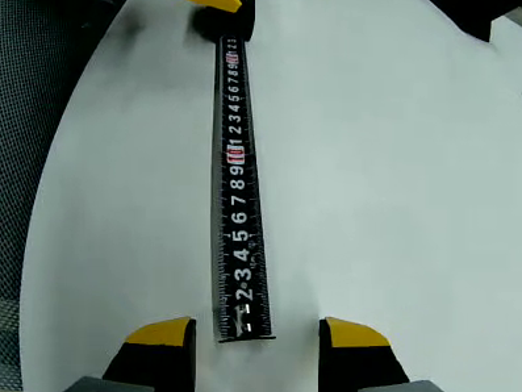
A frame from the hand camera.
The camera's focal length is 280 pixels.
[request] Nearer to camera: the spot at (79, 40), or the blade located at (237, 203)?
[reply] The blade located at (237, 203)
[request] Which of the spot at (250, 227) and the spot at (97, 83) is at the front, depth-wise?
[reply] The spot at (250, 227)
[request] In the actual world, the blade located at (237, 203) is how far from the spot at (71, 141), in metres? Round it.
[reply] Roughly 0.14 metres
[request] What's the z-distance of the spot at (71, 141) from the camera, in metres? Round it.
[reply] Roughly 0.17 metres
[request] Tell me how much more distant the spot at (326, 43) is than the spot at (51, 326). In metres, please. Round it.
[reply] Roughly 0.11 metres
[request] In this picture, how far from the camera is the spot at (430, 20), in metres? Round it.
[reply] Roughly 0.29 metres
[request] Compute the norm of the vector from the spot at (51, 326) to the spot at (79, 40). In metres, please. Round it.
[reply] Roughly 0.28 metres
